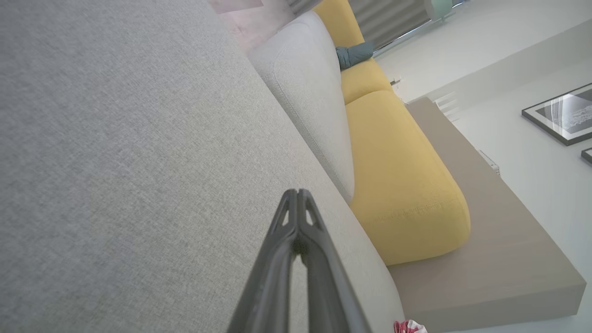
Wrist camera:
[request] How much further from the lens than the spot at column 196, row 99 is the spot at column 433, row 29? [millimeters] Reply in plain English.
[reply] By about 2505 mm.
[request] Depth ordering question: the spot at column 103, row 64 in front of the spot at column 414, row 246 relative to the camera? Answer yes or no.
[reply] Yes.
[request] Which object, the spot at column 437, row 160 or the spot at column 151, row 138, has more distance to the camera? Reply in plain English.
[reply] The spot at column 437, row 160 lies farther out.
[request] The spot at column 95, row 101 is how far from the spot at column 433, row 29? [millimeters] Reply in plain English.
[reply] Around 3640 mm.
